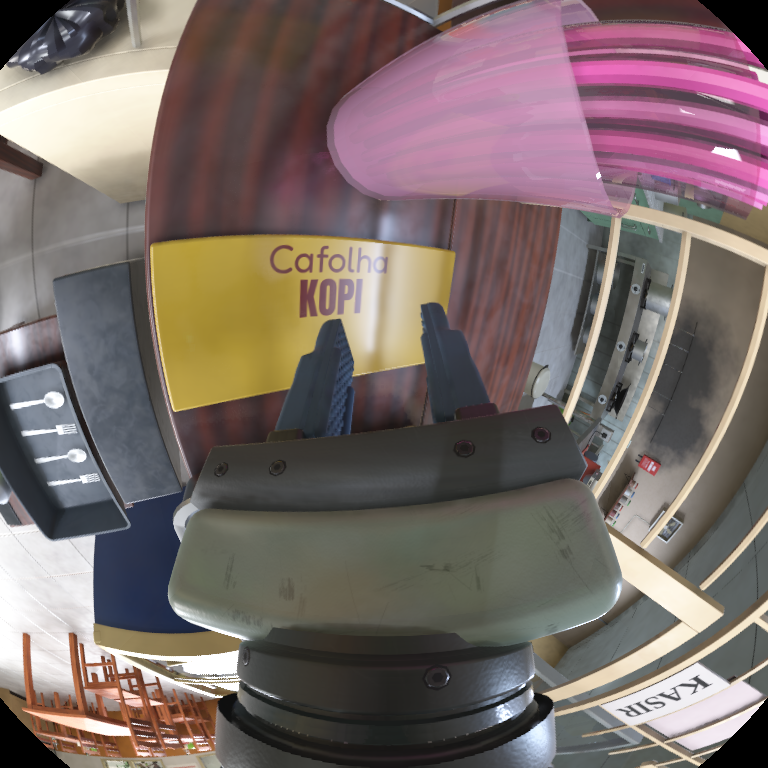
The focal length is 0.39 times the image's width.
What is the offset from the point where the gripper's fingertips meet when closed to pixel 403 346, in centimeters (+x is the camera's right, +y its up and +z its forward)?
(1.5, 0.5, 8.6)

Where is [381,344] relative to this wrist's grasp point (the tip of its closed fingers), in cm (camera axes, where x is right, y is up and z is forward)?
(-0.3, 0.4, 7.2)

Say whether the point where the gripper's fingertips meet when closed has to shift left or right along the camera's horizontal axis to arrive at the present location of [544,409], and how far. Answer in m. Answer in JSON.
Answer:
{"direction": "right", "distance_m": 0.038}

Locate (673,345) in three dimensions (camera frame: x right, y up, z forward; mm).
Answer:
(3289, 437, 2239)

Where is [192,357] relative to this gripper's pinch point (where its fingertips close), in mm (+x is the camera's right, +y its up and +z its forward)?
(-110, -10, -5)

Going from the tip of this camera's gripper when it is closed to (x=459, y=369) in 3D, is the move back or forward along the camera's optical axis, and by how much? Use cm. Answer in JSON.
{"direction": "back", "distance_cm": 5.6}

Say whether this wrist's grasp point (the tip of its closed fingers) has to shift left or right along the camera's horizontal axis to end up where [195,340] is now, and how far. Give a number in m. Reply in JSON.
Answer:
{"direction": "left", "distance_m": 0.107}

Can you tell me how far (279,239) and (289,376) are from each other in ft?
0.286

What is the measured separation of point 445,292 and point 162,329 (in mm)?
209

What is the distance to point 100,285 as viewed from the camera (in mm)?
312

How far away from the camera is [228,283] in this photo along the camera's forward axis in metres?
0.143

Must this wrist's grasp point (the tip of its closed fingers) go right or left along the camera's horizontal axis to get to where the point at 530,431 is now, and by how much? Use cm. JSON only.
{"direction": "right", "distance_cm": 3.2}

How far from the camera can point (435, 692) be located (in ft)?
0.078

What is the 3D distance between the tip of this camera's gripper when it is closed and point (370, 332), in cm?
6.4

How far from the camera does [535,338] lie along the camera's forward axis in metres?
0.387

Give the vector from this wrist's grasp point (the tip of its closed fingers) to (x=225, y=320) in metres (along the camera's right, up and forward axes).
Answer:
(-0.090, 0.011, -0.001)

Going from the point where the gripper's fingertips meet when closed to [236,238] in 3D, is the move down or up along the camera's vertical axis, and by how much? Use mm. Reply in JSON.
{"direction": "up", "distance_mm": 53}

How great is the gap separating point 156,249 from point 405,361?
0.644 feet

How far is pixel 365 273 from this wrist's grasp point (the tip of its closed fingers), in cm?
6.3

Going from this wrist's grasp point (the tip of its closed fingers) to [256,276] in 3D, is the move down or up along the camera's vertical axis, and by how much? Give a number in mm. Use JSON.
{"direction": "up", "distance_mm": 35}
